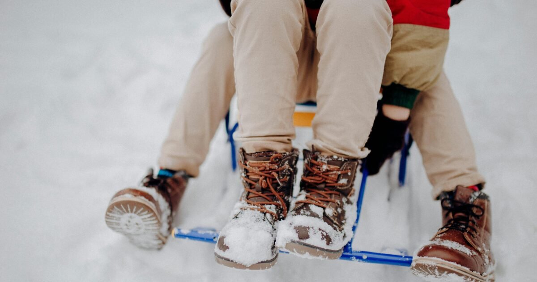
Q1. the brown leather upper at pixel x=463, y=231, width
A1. 9.0 cm.

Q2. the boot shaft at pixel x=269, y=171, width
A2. 9.5 cm.

